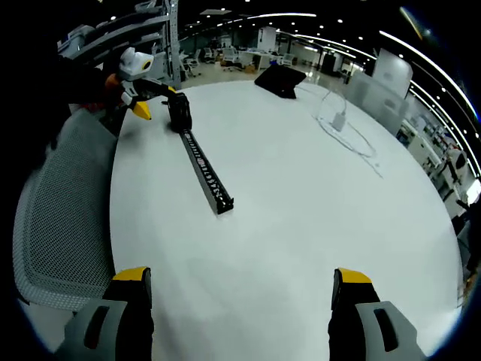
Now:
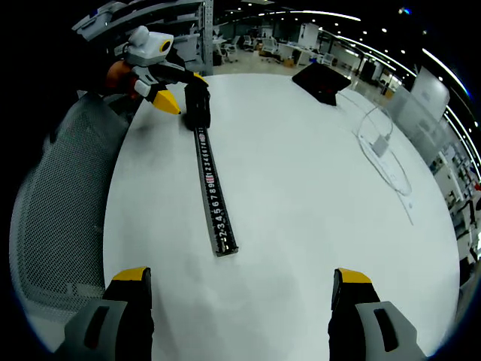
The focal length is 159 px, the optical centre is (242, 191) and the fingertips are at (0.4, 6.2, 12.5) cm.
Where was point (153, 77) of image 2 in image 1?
[135, 90]
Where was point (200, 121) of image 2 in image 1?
[183, 125]
